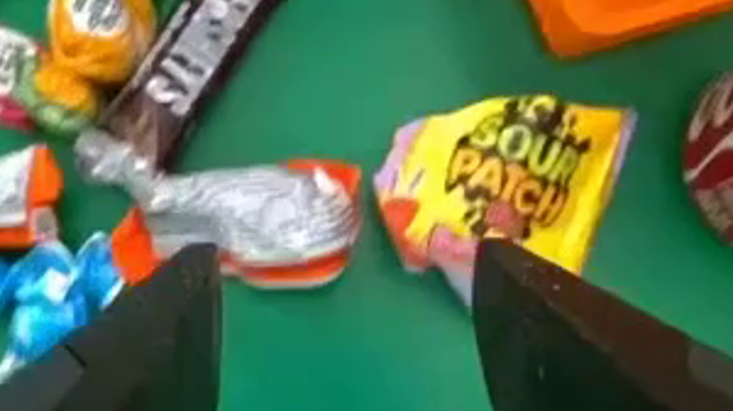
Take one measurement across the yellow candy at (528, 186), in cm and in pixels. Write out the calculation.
Actual size ≈ 6.9 cm
Edges: (387, 226), (625, 159)
Size in pixels = sqrt((625 - 387)^2 + (226 - 159)^2) = 247 px
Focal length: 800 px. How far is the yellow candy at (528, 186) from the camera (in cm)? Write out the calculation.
Depth = focal length * actual size / size in pixels = 800 * 6.9 / 247 = 22.3 cm
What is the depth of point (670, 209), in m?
0.23
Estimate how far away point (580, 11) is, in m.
0.19
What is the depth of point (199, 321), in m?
0.09
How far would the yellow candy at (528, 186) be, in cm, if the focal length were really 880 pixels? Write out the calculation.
Depth = focal length * actual size / size in pixels = 880 * 6.9 / 247 = 24.6 cm
